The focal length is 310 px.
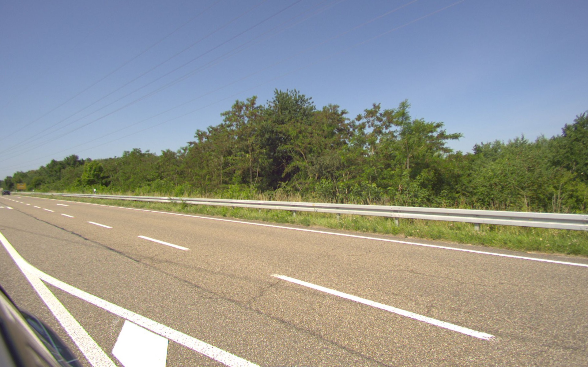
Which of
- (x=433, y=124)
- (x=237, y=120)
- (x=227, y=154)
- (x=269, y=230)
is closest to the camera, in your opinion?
(x=269, y=230)

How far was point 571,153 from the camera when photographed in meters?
32.8

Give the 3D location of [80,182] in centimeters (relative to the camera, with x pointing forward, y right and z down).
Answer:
(5487, -3750, -5)

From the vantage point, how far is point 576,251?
580 cm

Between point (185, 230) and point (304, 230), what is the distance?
401cm

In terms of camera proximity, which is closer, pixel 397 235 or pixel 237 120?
pixel 397 235

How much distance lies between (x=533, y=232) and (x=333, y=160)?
13.9 meters

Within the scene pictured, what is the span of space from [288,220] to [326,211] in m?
1.57

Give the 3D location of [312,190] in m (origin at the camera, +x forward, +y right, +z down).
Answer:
(26.35, 1.97, 0.65)

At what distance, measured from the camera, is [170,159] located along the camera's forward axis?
37.3 meters

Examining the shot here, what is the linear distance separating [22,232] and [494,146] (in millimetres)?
56660

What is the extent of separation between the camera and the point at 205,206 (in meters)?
15.8

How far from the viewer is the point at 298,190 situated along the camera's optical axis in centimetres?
2771

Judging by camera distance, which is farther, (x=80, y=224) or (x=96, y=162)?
(x=96, y=162)

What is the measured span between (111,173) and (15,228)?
4828cm

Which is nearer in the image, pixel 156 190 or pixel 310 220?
pixel 310 220

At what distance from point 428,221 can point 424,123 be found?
8.04m

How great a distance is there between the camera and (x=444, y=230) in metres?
7.53

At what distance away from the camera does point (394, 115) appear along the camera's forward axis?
18122 mm

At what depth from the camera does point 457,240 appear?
7.16 m

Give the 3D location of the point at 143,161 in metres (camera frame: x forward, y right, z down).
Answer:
(45.78, -21.87, -3.15)

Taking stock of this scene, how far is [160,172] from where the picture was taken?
125ft

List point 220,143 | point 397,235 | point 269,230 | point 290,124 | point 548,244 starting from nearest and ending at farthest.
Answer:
point 548,244 → point 397,235 → point 269,230 → point 290,124 → point 220,143
